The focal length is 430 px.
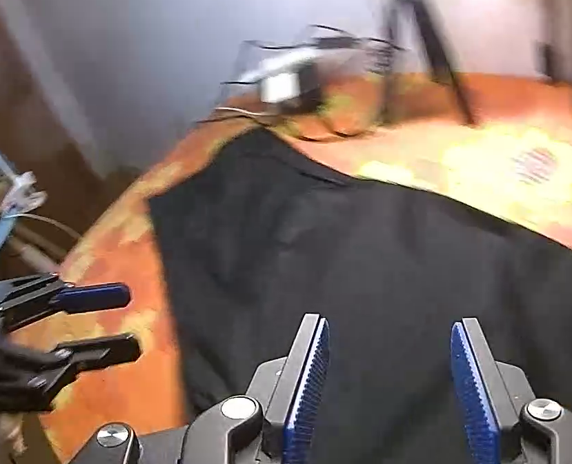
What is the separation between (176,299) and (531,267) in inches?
12.07

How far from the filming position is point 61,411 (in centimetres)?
36.6

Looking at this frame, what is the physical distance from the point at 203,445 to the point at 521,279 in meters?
0.250

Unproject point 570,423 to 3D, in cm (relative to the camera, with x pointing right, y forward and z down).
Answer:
(4.9, 5.9, 3.6)

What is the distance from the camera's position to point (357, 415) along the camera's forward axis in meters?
0.227

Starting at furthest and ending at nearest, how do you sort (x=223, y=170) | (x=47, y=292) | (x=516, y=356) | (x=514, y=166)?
1. (x=223, y=170)
2. (x=514, y=166)
3. (x=47, y=292)
4. (x=516, y=356)

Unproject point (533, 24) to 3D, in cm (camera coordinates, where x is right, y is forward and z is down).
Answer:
(26.7, 38.1, -23.9)

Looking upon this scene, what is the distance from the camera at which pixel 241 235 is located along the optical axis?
0.427m

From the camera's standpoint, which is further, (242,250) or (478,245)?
(242,250)

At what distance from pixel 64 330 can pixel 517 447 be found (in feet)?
1.704

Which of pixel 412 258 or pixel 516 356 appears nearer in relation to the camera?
pixel 516 356

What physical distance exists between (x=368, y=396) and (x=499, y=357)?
81 mm

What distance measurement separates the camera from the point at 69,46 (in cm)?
130.7

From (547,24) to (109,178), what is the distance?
1.974 metres

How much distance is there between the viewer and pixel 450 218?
0.324 m

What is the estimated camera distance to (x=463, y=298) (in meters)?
0.261

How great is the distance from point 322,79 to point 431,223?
33.1 centimetres

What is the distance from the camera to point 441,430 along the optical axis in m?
0.200

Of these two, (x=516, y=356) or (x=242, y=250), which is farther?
(x=242, y=250)

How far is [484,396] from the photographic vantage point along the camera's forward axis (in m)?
0.074

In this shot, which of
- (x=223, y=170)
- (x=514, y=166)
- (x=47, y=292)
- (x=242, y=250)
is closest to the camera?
(x=47, y=292)

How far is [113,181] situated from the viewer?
1935mm

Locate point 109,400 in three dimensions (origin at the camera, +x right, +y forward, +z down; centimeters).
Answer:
(-16.9, 34.7, 15.1)
